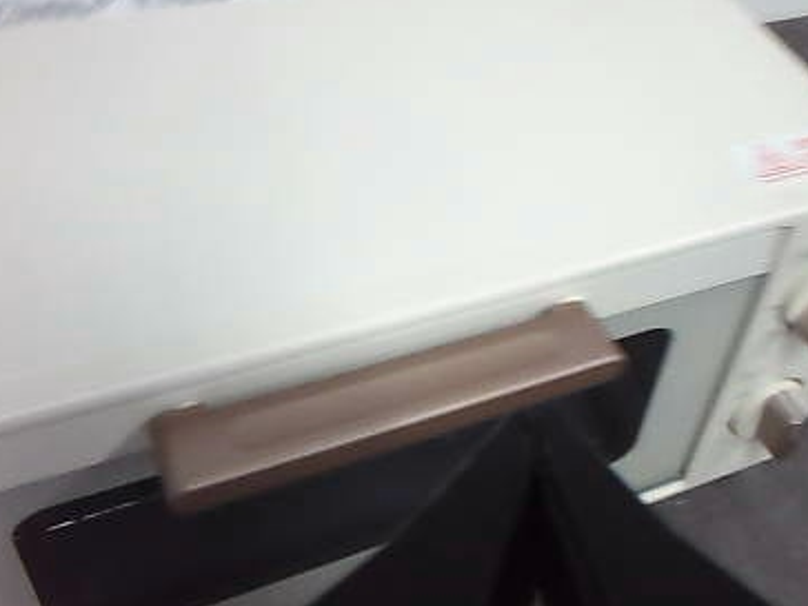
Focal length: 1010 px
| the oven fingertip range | 232 mm |
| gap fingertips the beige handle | 167 mm |
